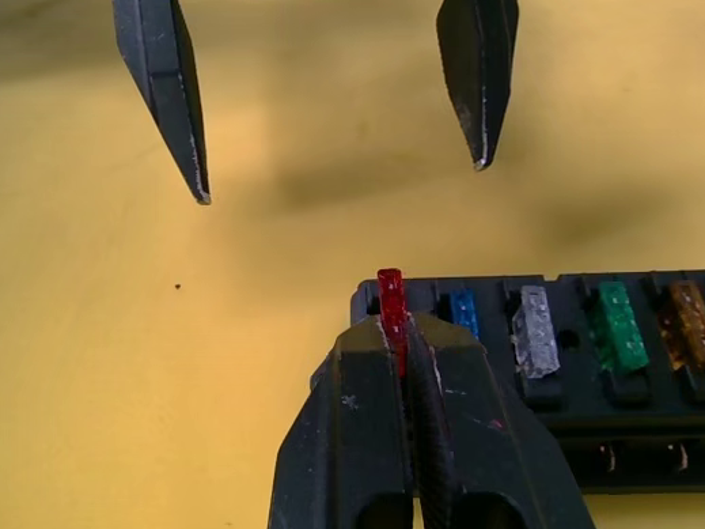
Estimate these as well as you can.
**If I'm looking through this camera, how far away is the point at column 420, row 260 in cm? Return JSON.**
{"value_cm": 16.6}

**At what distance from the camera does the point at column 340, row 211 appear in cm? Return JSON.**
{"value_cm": 17.8}

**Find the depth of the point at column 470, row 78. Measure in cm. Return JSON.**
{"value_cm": 14.6}

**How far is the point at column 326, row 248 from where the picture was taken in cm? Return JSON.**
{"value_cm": 17.0}

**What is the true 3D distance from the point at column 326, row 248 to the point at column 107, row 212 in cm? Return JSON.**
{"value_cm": 7.8}

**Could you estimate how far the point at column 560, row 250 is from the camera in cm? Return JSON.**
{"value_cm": 16.7}

